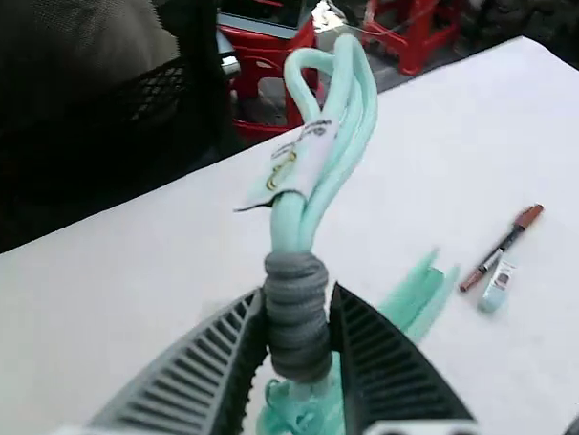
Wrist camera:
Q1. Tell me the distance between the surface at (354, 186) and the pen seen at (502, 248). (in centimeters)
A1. Straight line: 17.2 cm.

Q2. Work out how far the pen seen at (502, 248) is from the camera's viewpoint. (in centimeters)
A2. Roughly 44.4 cm from the viewpoint.

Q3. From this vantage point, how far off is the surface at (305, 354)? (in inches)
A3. It's 4.7 in away.

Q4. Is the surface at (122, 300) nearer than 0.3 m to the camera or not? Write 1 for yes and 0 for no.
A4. 0

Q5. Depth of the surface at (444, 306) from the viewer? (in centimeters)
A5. About 41.0 cm.

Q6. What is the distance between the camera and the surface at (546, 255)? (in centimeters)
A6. Estimated at 44.2 cm.

